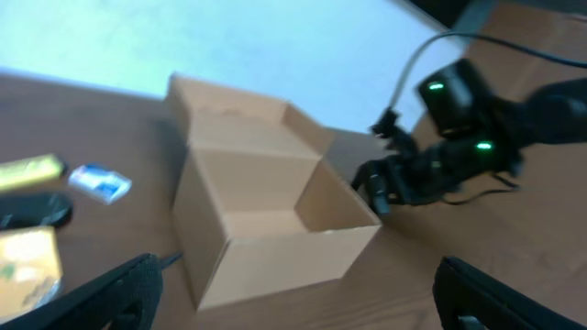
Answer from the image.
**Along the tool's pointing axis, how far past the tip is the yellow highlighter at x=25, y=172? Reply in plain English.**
I'd say 20.1 cm.

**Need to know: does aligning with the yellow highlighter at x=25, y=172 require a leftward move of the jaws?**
Yes

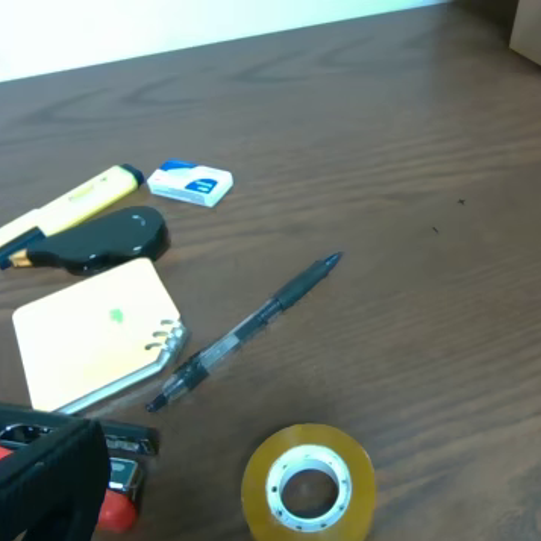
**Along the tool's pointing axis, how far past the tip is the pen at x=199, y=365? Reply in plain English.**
I'd say 13.8 cm.

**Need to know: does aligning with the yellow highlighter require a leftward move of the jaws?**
Yes

